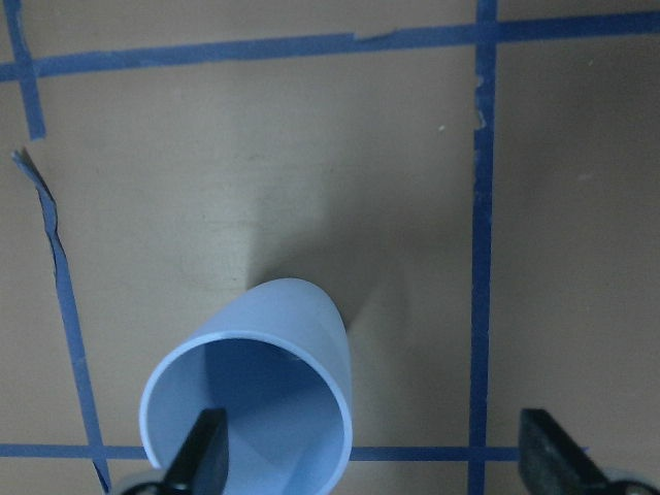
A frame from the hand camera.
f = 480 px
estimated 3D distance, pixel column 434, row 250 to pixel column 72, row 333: 22.0 cm.
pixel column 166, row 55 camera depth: 24.5 cm.
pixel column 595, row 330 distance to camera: 26.2 cm.
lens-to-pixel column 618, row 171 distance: 24.1 cm.
